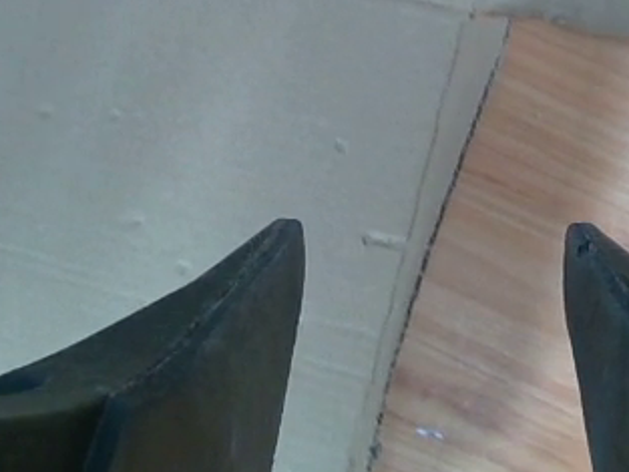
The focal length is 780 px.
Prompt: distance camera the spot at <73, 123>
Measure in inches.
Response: approximately 10.6 in

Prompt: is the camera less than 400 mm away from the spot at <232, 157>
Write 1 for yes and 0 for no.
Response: 1

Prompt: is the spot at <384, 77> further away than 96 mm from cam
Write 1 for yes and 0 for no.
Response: 1

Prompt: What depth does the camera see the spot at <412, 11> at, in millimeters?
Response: approximately 224 mm

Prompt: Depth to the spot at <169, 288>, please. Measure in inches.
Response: approximately 11.0 in

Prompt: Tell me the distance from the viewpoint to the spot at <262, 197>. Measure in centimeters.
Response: approximately 25.8 cm

